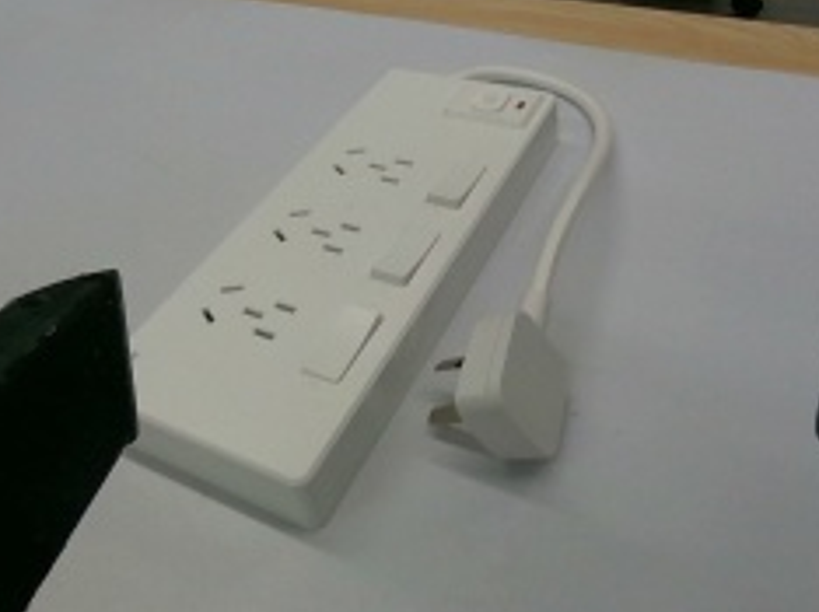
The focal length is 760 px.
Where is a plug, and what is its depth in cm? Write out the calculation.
Position in the image: (505, 410)
Opposite edges: (492, 453), (514, 311)
Span in the image = √((514 − 492)² + (453 − 311)²) = 144 px
Actual span ≈ 4.2 cm
Depth = focal length × actual span / span in the image = 760 × 4.2 / 144 = 22.2 cm
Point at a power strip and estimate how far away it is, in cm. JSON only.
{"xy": [285, 344], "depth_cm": 24.3}
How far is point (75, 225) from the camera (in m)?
0.345
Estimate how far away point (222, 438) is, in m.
0.219
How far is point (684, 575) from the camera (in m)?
0.200
